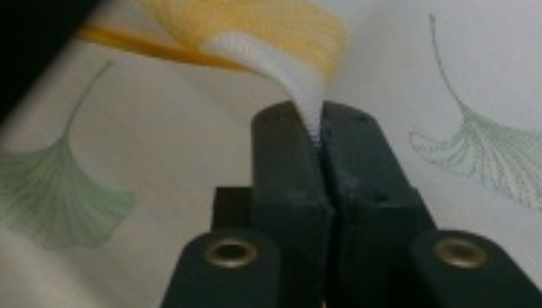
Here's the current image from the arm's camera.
- From the viewpoint of this shot, is the spot at pixel [459, 194] under 0.4m away? Format: JSON
- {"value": true}
- Pick the farther one: the spot at pixel [335, 131] or the spot at pixel [226, 9]. Format: JSON
- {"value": "spot at pixel [226, 9]"}
- What's the z-distance of the spot at pixel [511, 165] from the camera, in metres? No need to be exact. Format: JSON
- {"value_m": 0.20}
- What is the true 3D distance from the spot at pixel [252, 283] to the spot at pixel [44, 280], in metres? No need to be exact. Format: JSON
- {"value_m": 0.13}
- Now determine: the spot at pixel [252, 283] or the spot at pixel [44, 280], which is farther from the camera? Format: JSON
- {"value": "spot at pixel [44, 280]"}
- Let me know the depth of the spot at pixel [355, 202]. Report lengths in metres. No need to be exact. Format: JSON
- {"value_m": 0.08}
